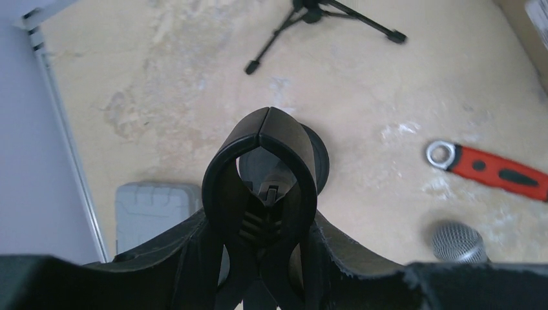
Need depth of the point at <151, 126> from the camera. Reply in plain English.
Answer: The depth of the point at <151, 126> is 16.6 in.
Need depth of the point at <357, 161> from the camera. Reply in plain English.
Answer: The depth of the point at <357, 161> is 13.9 in.
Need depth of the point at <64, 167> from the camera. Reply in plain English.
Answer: The depth of the point at <64, 167> is 19.2 in.
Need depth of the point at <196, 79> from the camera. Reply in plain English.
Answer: The depth of the point at <196, 79> is 15.7 in.
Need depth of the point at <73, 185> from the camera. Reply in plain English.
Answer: The depth of the point at <73, 185> is 19.4 in.
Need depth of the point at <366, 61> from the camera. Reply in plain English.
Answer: The depth of the point at <366, 61> is 13.5 in.
